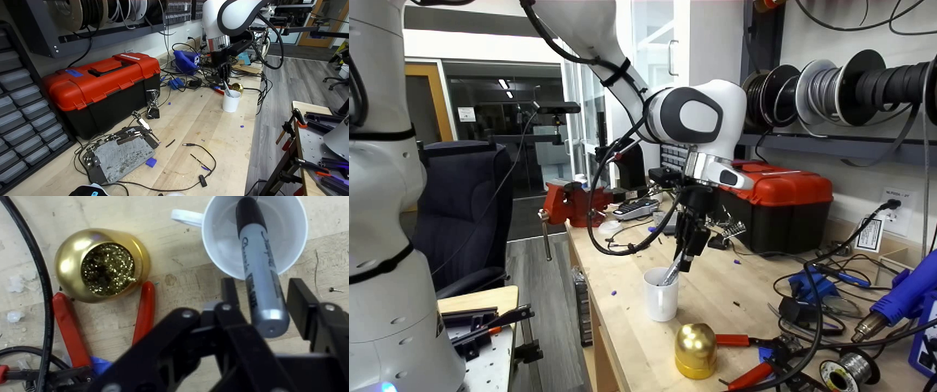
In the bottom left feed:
estimated width of the gold tip-cleaner ball located at (101,264) (centimeters): 8.2
